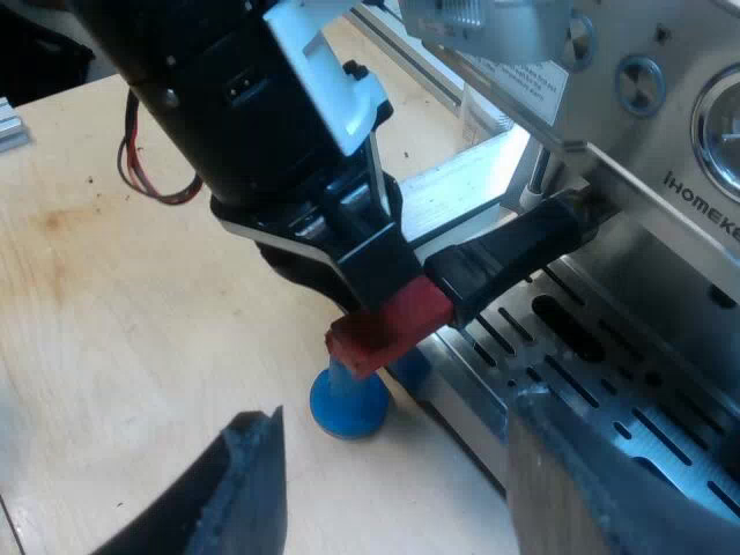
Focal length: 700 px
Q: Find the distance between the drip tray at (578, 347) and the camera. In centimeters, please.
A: 43.8 centimeters
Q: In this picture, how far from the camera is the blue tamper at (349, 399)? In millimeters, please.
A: 433 millimeters
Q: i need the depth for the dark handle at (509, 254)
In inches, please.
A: 11.5 inches
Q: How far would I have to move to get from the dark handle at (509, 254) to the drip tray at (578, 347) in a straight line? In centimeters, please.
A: 16.9 centimeters
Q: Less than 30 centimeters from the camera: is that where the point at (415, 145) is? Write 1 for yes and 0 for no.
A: 0
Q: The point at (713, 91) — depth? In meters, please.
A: 0.217 meters
